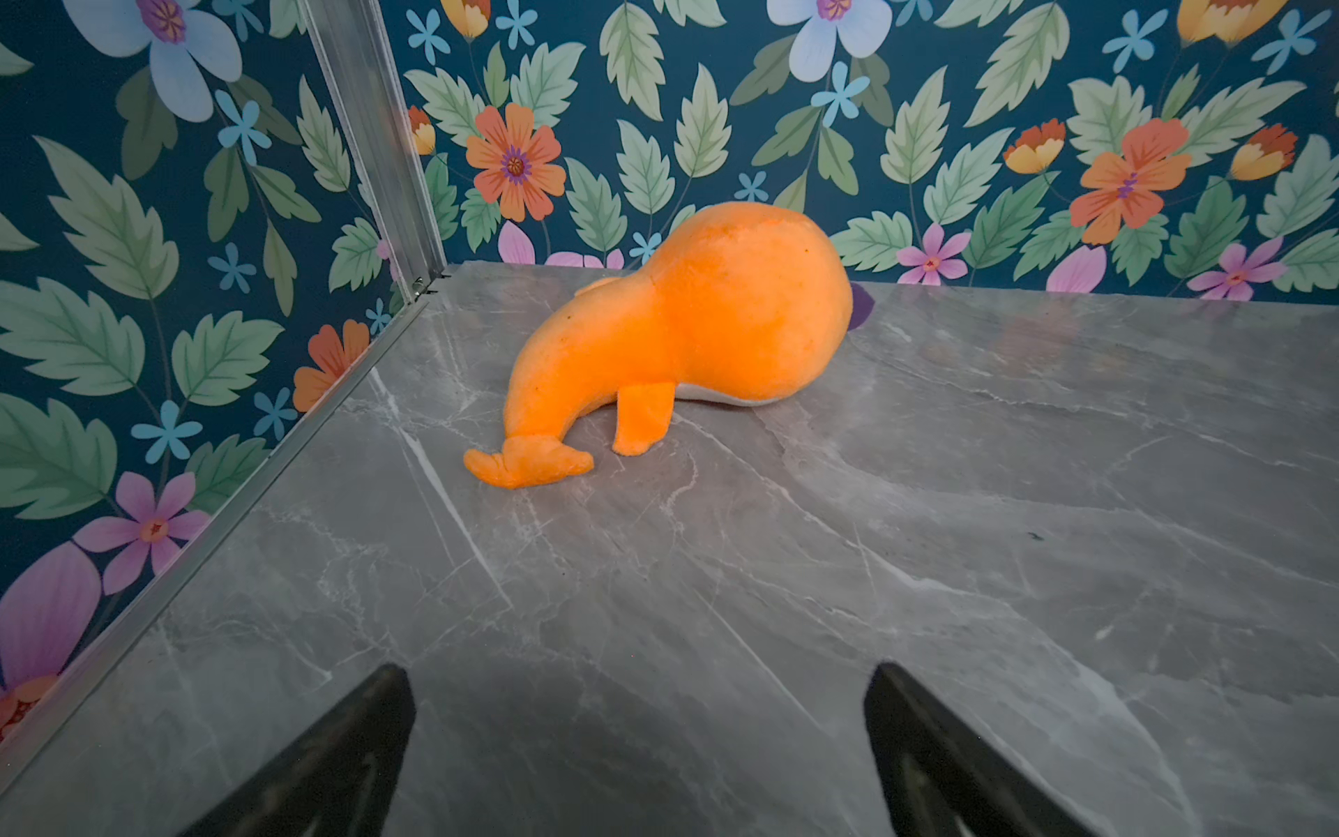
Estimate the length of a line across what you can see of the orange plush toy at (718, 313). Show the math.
Real span ≈ 18.4 cm
Edges: (508, 396), (841, 265)
Apparent span = √((841 − 508)² + (396 − 265)²) = 358 px
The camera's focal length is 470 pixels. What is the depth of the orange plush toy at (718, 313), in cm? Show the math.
Depth = focal length × real span / apparent span = 470 × 18.4 / 358 = 24.2 cm
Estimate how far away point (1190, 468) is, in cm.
25.4
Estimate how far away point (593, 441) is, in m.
0.268
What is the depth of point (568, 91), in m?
0.373
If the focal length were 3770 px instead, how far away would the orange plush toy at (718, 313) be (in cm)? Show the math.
Depth = focal length × real span / apparent span = 3770 × 18.4 / 358 = 193.8 cm
